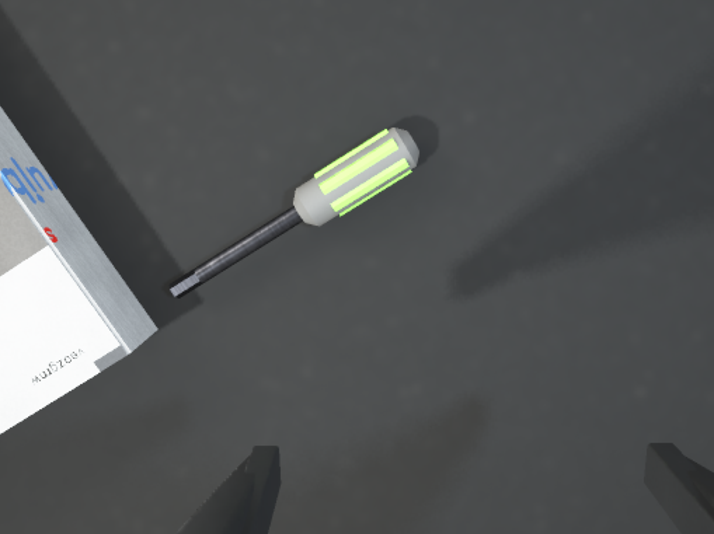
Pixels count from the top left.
TCP to the screwdriver along tool axis - 2.4 in.
TCP move to the spot at pixel (483,62) (L/R, U/D, F/B) - 0.5 in right / 3.6 in up / 3.0 in forward.
the screwdriver horizontal offset from tool tip - 1.4 in left.
gripper-frame up/down to the screwdriver - 2.0 in up.
side shift to align with the spot at pixel (530,227) - 1.2 in right.
fingertip advance needed to reach the spot at pixel (530,227) - 3.0 in.
vertical error from the gripper axis to the spot at pixel (530,227), wrist view - 1.6 in up.
